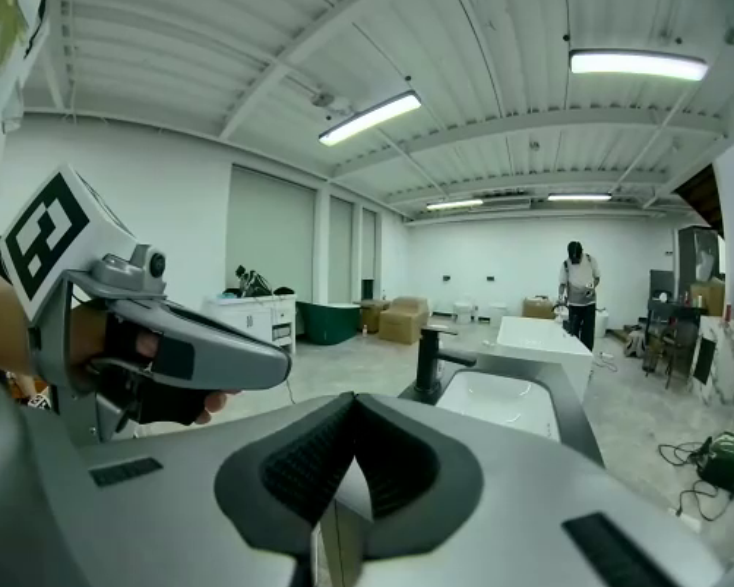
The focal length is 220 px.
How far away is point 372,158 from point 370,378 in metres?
3.171

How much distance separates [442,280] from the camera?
5638mm

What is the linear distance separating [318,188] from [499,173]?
131.68 inches

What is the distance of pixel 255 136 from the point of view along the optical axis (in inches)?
96.22

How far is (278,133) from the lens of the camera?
8.092 ft

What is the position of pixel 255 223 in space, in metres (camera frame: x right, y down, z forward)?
(-1.664, -1.046, 2.989)

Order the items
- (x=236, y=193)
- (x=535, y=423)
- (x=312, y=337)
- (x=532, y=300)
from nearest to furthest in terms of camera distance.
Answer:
(x=535, y=423)
(x=236, y=193)
(x=312, y=337)
(x=532, y=300)

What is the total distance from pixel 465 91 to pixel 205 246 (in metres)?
3.499

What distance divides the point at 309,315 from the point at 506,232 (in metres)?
4.747

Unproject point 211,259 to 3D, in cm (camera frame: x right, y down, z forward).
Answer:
(-196.9, -41.9, 242.6)

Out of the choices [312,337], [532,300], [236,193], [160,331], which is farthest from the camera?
[532,300]

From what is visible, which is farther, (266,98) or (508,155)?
(508,155)

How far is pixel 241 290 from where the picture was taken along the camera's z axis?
2406 mm

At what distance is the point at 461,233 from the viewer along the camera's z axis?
17.409 ft

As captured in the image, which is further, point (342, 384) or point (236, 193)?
point (236, 193)

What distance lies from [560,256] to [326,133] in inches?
201.23

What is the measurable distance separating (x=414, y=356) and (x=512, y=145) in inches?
133.94

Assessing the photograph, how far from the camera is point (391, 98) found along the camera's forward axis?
5.325ft

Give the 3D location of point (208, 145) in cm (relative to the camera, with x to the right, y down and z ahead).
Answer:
(-209.1, -196.3, 219.8)

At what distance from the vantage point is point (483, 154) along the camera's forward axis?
291.2 cm

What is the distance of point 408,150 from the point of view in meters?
2.812

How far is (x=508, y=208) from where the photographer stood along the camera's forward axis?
4.366 meters

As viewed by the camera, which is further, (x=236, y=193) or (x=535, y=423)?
(x=236, y=193)
